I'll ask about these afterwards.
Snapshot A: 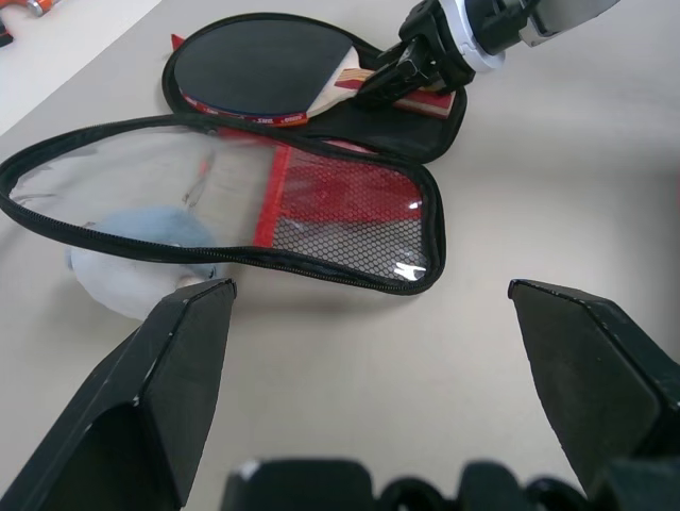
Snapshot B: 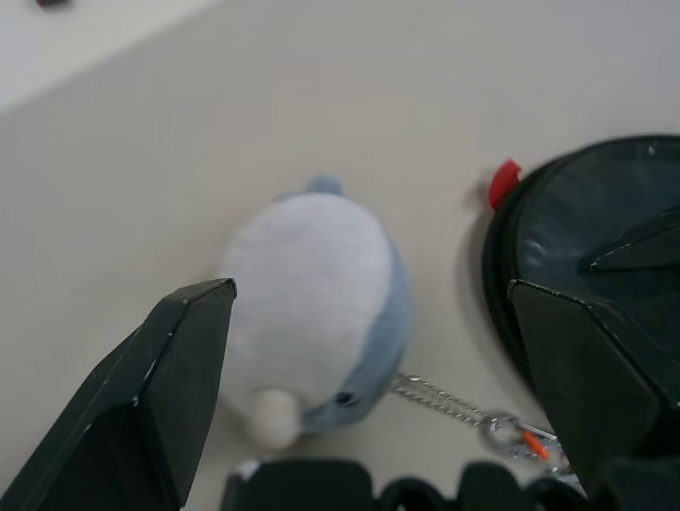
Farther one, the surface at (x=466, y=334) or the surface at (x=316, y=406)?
The more distant is the surface at (x=466, y=334).
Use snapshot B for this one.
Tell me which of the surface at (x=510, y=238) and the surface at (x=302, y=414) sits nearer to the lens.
I'd say the surface at (x=302, y=414).
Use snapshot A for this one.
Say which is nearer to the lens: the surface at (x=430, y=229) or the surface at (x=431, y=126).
The surface at (x=430, y=229).
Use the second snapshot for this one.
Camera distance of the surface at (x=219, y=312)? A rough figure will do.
Roughly 9 cm from the viewpoint.
